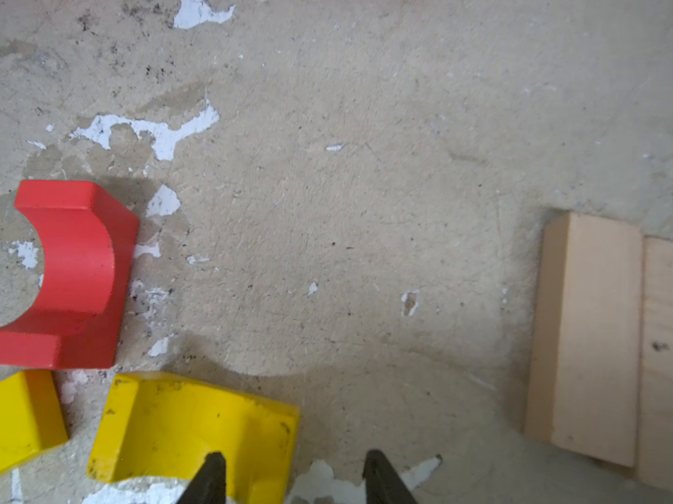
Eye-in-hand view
Which way in the image should the plain tan wooden block located at x=583, y=383 be dragged so it ends up nearer the yellow arch block located at x=170, y=419, right or left? left
Splitting the picture with one vertical line so the plain tan wooden block located at x=583, y=383 and the yellow arch block located at x=170, y=419 land on different sides, which side gets the plain tan wooden block located at x=583, y=383: right or left? right
